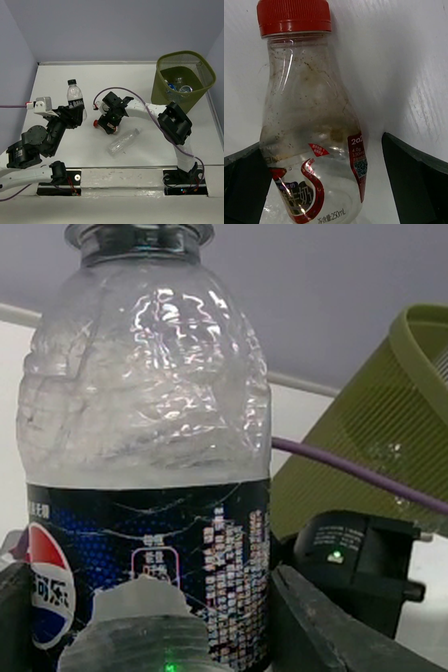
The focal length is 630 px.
From where the picture was taken, the black-capped bottle at (153,518) is about 11.7 centimetres away.
Between pixel (36,563) and pixel (447,600), the nearer to the camera turns out to be pixel (36,563).
Pixel (76,557) is at a depth of 11.9 centimetres.
Looking through the camera, pixel (63,420) is about 12.1 centimetres away.
Relative to the camera, pixel (86,664) sits at a depth of 12.0 centimetres.
Pixel (92,456) has a depth from the camera of 11.8 centimetres.
